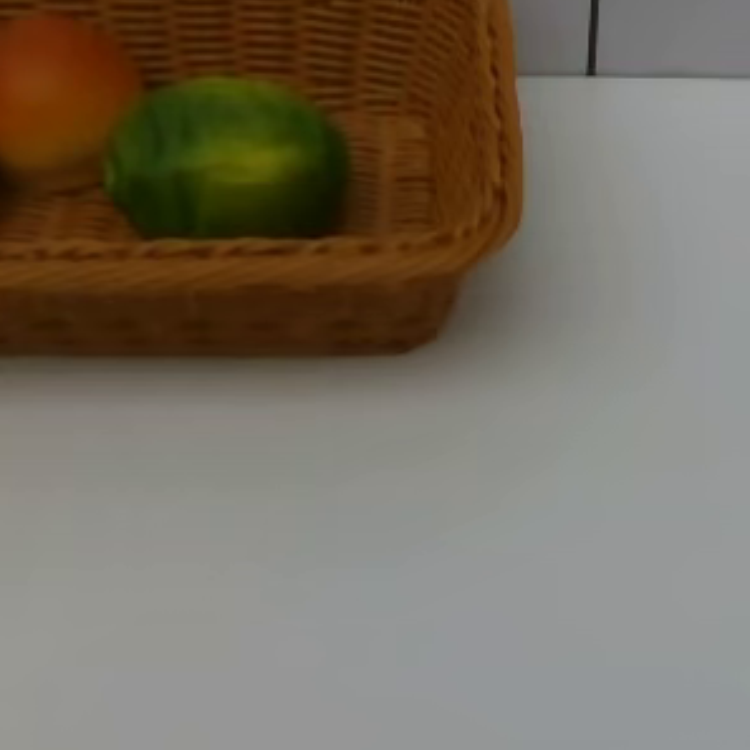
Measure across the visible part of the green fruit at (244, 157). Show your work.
Physical size ≈ 8.3 cm
Edges: (107, 157), (347, 157)
Apparent size = 347 − 107 = 240 px
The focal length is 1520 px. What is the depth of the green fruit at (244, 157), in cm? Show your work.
Distance from the camera = focal length × physical size / apparent size = 1520 × 8.3 / 240 = 52.6 cm
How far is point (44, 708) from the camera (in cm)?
43.9
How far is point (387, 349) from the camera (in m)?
0.544
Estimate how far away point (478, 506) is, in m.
0.498
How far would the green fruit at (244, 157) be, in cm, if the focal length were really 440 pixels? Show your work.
Distance from the camera = focal length × physical size / apparent size = 440 × 8.3 / 240 = 15.2 cm
